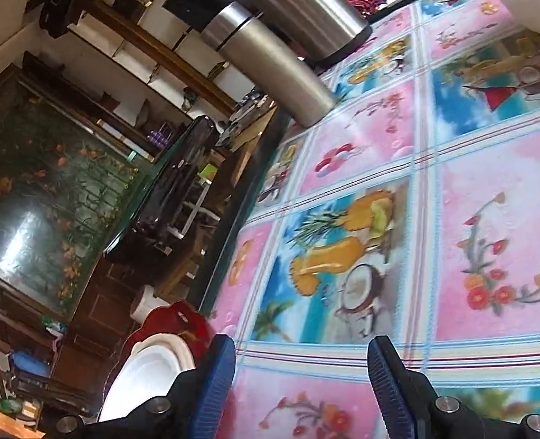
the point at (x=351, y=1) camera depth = 1.86 m
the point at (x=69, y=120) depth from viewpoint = 2.82 m
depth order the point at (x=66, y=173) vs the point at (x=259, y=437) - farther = the point at (x=66, y=173)
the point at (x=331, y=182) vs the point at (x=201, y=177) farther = the point at (x=201, y=177)
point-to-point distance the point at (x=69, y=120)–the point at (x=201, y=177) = 1.95 m
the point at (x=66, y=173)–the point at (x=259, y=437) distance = 3.25 m
